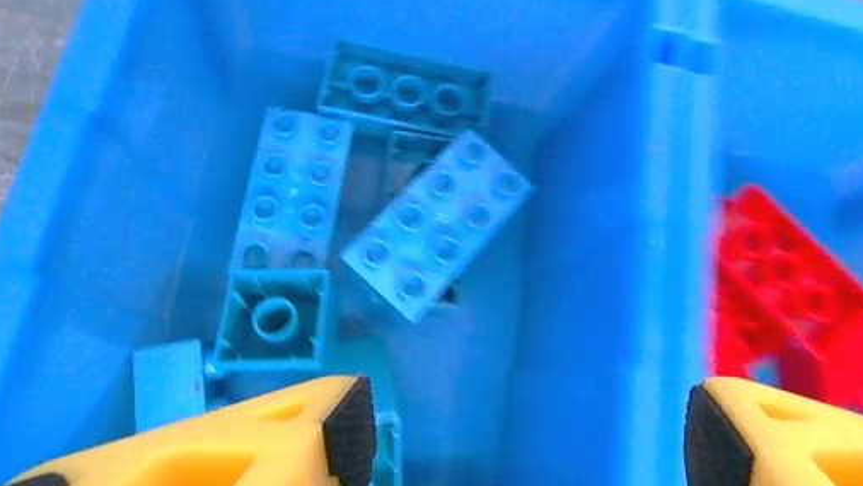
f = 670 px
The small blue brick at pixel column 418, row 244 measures 3.2 cm across.
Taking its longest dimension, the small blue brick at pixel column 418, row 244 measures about 6.3 cm.
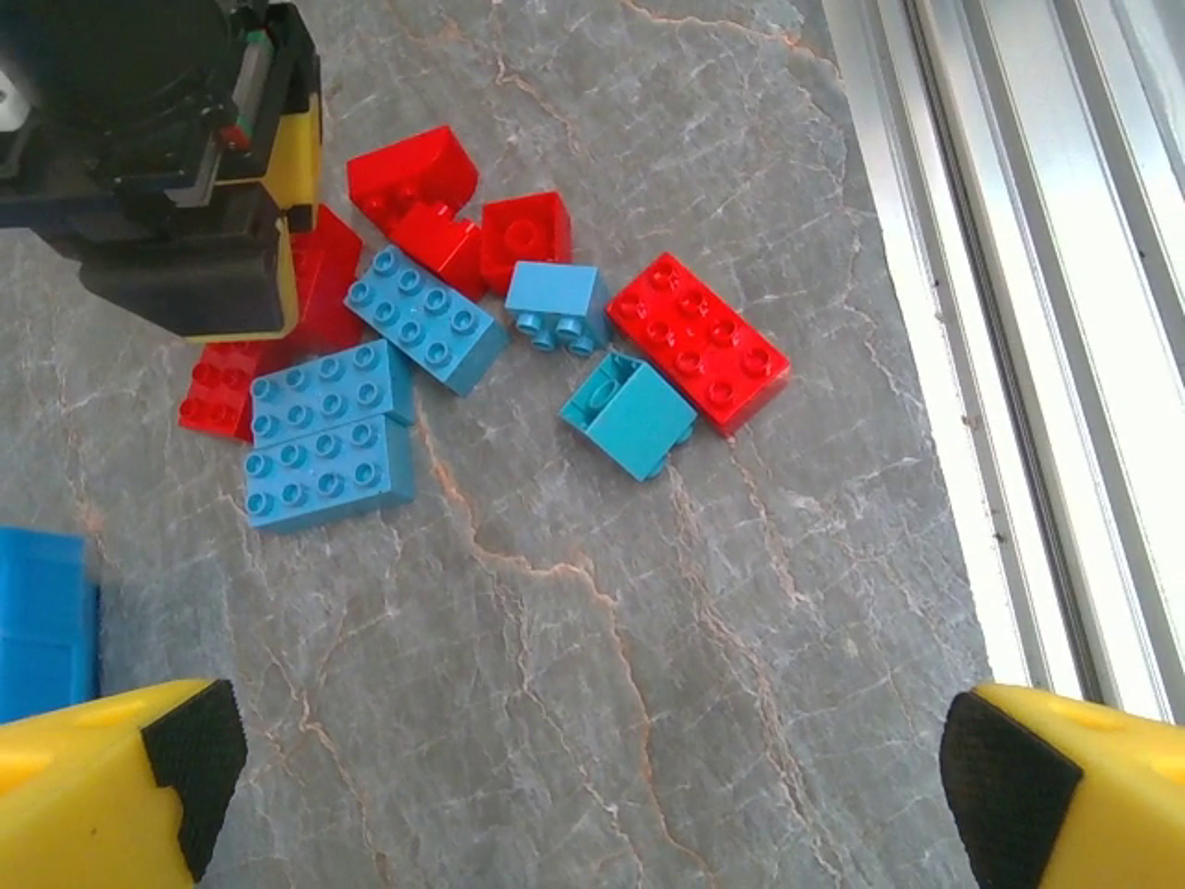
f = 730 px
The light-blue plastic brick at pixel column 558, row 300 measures 3.6 cm across.
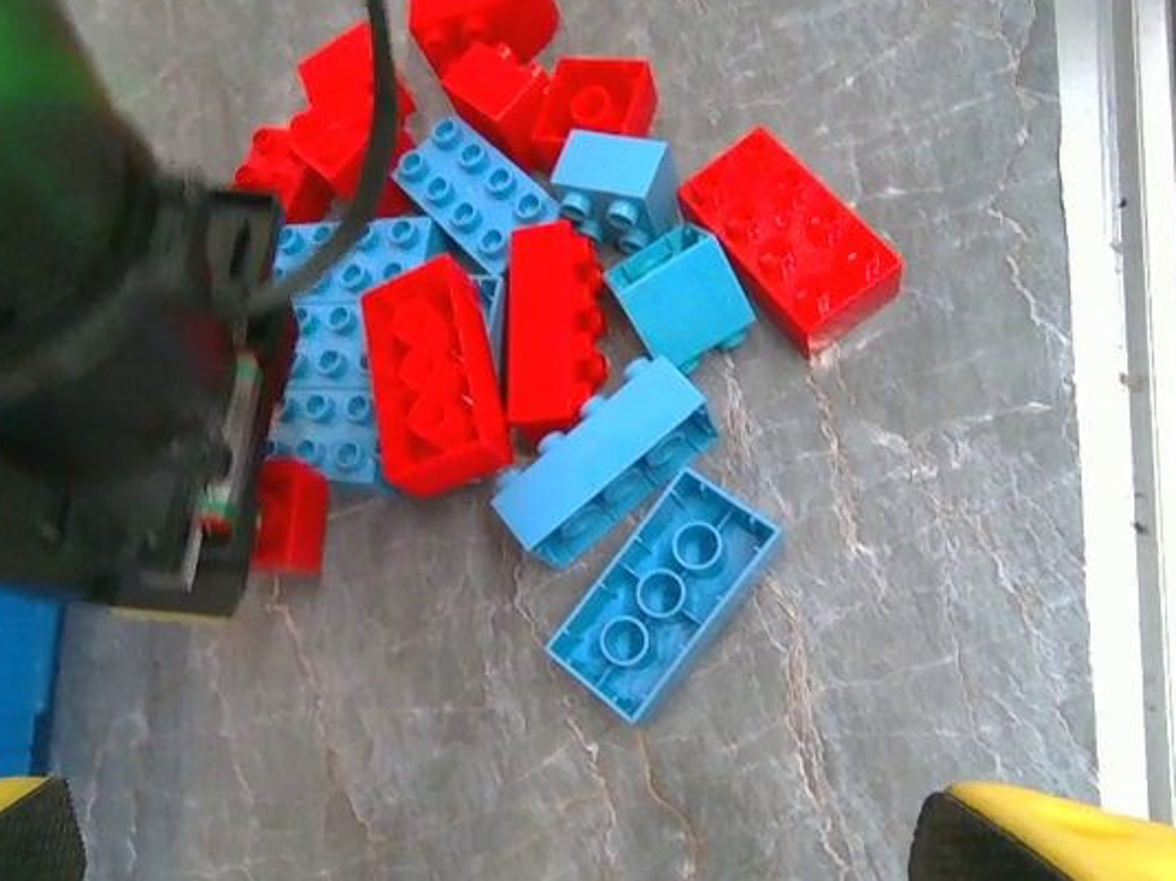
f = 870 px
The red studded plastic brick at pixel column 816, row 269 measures 3.4 cm across.
